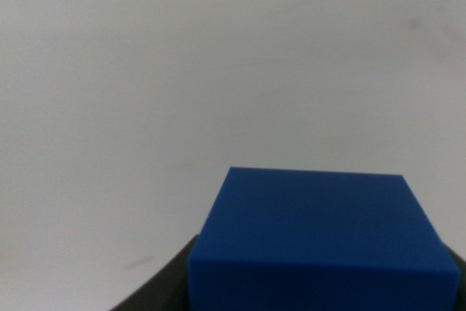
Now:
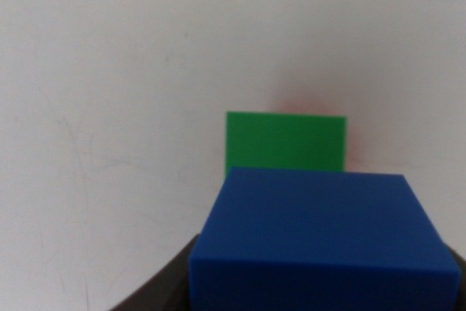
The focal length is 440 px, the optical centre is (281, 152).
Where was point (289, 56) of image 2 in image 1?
out of view
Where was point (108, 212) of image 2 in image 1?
out of view
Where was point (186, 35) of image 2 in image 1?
out of view
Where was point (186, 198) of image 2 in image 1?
out of view
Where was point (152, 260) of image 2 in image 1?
out of view
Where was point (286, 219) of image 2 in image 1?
on the gripper
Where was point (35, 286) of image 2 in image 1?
out of view
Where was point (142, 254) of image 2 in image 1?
out of view
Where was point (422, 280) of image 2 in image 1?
on the gripper
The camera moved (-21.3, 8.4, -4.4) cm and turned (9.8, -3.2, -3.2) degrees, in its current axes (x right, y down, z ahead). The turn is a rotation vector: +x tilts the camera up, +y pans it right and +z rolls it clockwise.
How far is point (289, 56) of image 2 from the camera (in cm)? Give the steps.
Match in image 1: out of view, so can't triangulate
Depth by eye ≈ 27.4 cm
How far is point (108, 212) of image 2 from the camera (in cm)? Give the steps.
Match in image 1: out of view, so can't triangulate
Depth by eye ≈ 28.7 cm
